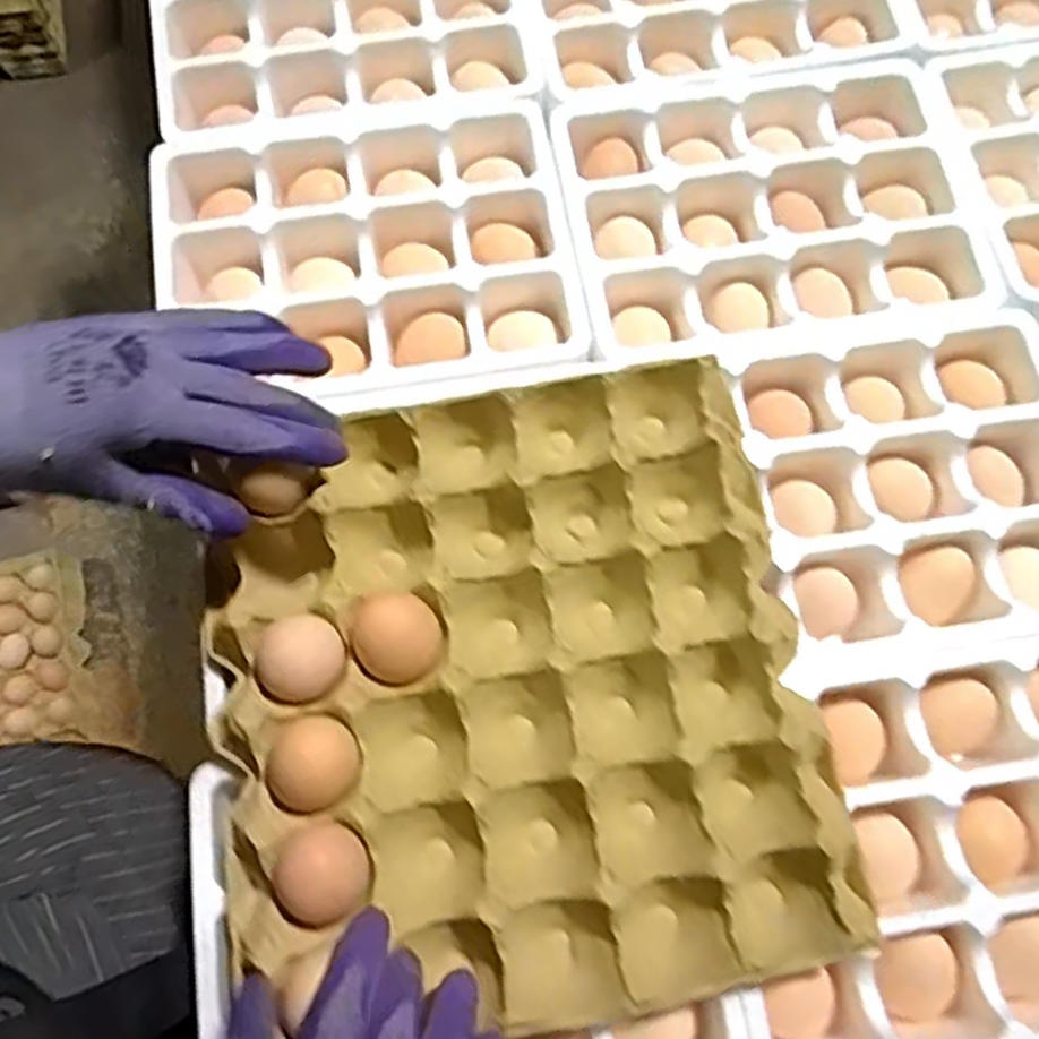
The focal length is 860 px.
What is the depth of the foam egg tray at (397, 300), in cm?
53.0
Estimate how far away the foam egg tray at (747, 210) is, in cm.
54.1
